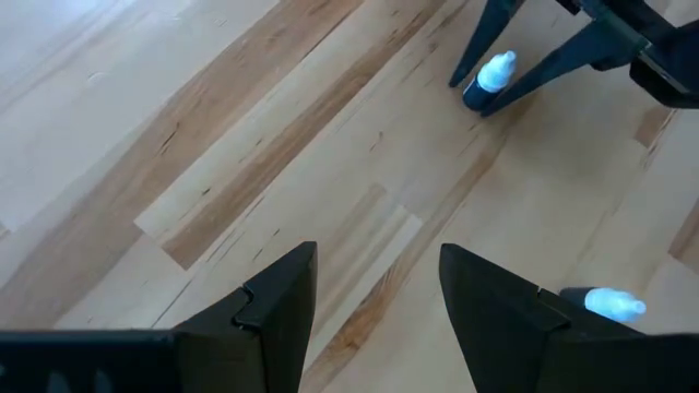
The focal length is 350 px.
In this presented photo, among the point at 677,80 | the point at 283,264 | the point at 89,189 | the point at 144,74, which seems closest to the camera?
the point at 283,264

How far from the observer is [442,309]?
21.0 centimetres

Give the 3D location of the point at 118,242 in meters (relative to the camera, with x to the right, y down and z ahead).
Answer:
(-0.138, 0.025, 0.207)

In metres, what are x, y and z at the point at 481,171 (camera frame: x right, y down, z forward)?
(0.085, -0.019, 0.233)

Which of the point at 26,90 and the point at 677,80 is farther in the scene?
the point at 26,90

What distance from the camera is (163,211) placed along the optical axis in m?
0.213

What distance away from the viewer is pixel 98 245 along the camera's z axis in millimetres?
206

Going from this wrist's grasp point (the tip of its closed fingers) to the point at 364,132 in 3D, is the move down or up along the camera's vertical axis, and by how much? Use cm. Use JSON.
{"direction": "up", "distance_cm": 6.4}

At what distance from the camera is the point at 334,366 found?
0.653 ft

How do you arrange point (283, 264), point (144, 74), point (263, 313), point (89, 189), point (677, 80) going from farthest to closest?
point (144, 74) → point (89, 189) → point (677, 80) → point (283, 264) → point (263, 313)

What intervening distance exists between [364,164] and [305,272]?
0.494ft

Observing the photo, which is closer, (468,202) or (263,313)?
(263,313)

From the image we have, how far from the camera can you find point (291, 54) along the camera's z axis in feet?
0.800

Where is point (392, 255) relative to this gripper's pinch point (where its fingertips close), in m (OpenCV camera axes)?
(0.015, 0.015, 0.106)

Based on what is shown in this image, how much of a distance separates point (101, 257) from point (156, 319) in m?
0.050

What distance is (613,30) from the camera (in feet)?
0.589

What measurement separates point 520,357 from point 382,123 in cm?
18.8

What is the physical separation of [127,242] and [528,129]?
0.876 ft

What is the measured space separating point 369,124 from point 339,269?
0.096 m

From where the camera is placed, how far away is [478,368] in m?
0.082

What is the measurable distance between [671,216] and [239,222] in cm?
28.2

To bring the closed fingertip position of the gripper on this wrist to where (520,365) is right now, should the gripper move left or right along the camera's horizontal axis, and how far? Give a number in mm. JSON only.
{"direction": "right", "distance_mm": 22}

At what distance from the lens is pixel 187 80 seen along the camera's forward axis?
0.769 feet

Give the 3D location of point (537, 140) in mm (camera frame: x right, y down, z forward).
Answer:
(127, -41, 241)

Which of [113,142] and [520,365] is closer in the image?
[520,365]

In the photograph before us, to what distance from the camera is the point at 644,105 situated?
25.3cm

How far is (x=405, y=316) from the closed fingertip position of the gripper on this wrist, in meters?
0.112
